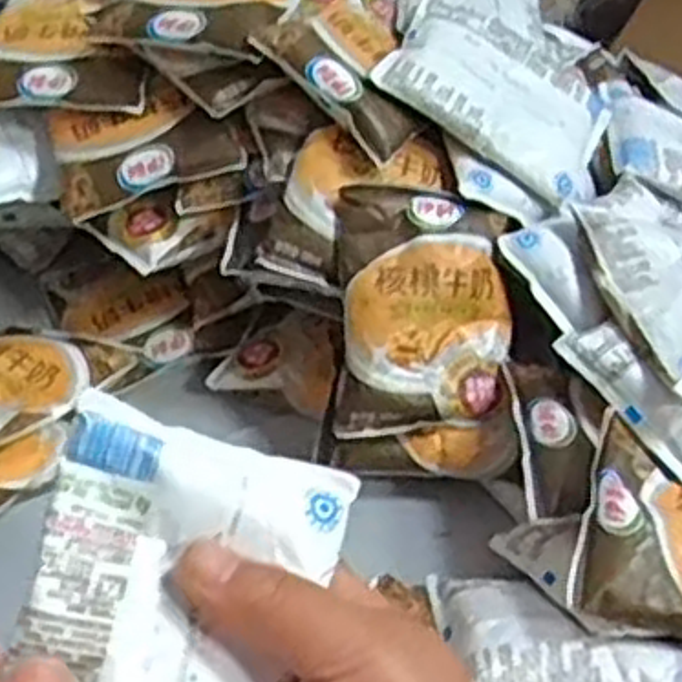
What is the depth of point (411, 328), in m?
0.54
